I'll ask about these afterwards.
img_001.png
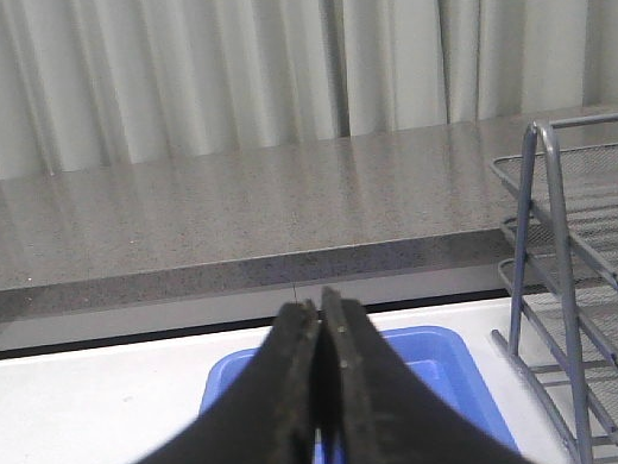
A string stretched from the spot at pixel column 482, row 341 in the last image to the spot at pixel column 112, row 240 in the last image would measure 521 millimeters.
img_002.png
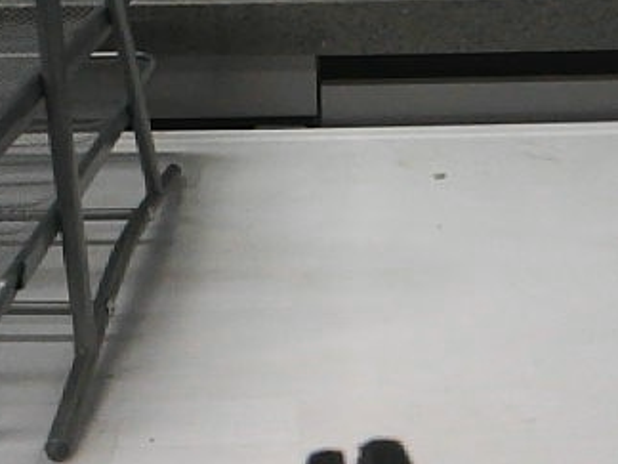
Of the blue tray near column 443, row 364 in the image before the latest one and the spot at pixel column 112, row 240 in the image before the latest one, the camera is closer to the blue tray near column 443, row 364 in the image before the latest one.
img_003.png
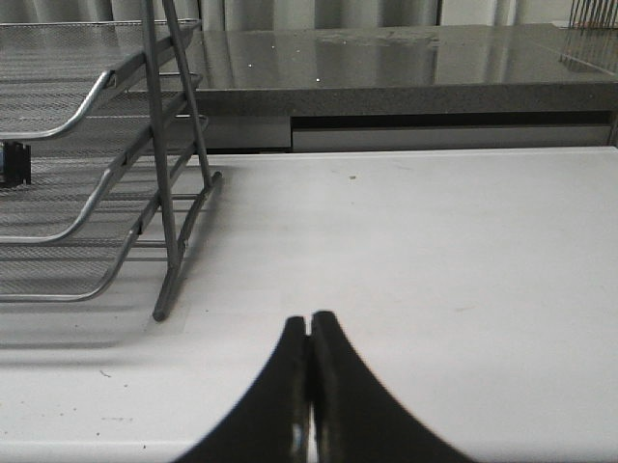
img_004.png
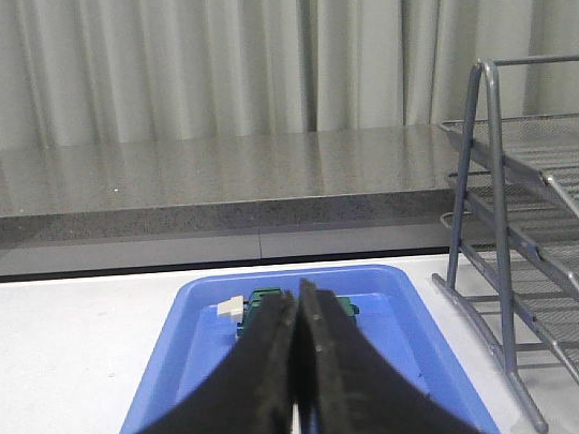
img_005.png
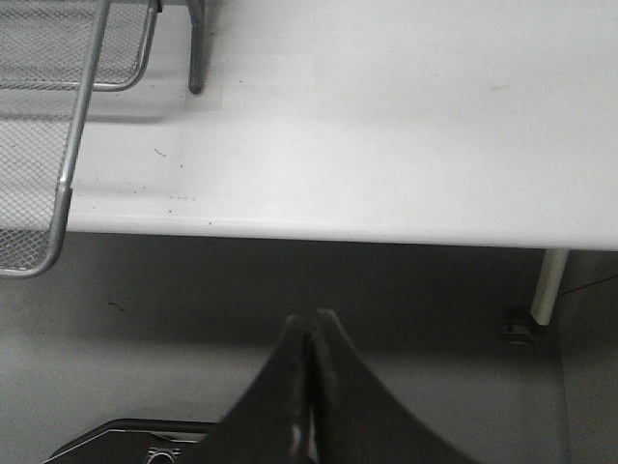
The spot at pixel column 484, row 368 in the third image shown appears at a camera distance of 330 millimeters.
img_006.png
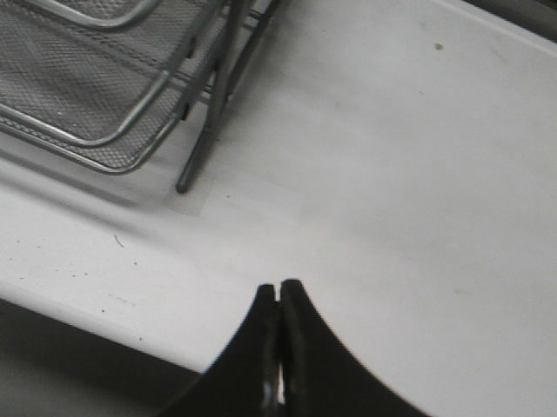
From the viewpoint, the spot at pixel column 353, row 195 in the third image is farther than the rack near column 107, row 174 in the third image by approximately 250 millimeters.
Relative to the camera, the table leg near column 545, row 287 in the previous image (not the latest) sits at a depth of 806 millimeters.
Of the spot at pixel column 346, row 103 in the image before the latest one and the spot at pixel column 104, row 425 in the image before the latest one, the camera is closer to the spot at pixel column 346, row 103 in the image before the latest one.
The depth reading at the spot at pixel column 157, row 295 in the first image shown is 729 millimeters.
